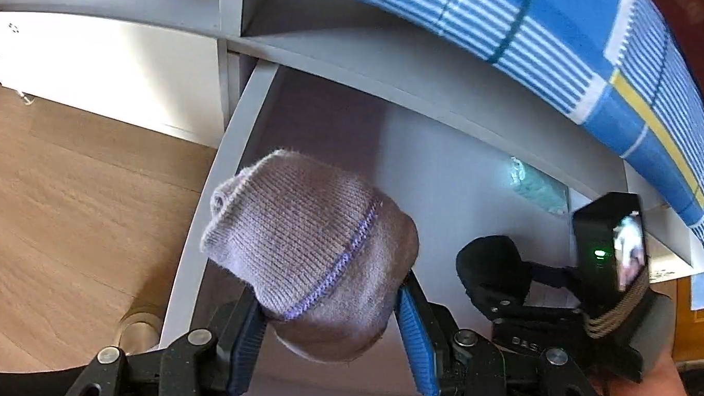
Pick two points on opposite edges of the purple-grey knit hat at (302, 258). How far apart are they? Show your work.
Physical size ≈ 5.2 cm
Opposite edges: (257, 298), (380, 192)
Size in the image = √((380 − 257)² + (298 − 192)²) = 162 px
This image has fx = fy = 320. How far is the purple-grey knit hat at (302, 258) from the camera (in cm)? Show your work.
Distance from the camera = focal length × physical size / size in the image = 320 × 5.2 / 162 = 10.3 cm
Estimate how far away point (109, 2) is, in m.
0.170
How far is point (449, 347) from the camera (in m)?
0.072
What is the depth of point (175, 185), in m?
0.422
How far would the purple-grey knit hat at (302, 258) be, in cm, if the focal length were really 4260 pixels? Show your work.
Distance from the camera = focal length × physical size / size in the image = 4260 × 5.2 / 162 = 136.7 cm
